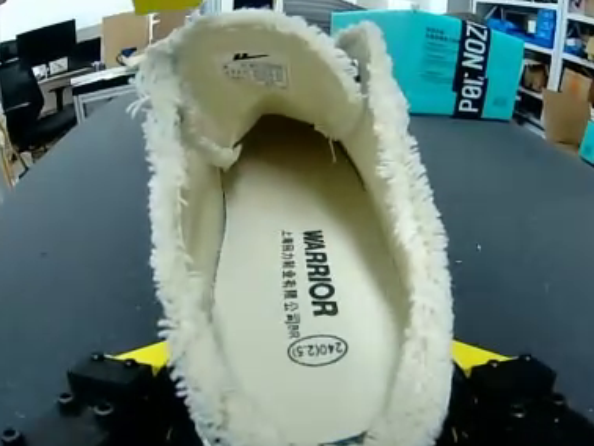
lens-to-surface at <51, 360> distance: 0.1 metres
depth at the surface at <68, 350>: 0.1 metres
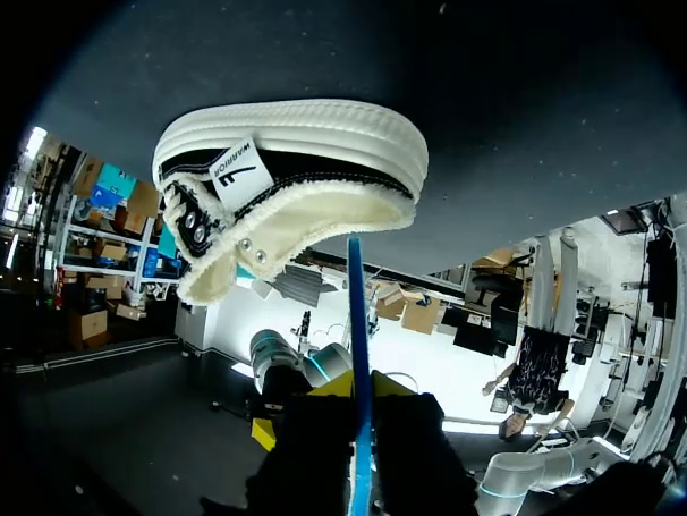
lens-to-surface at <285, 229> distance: 0.2 metres
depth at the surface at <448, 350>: 2.8 metres
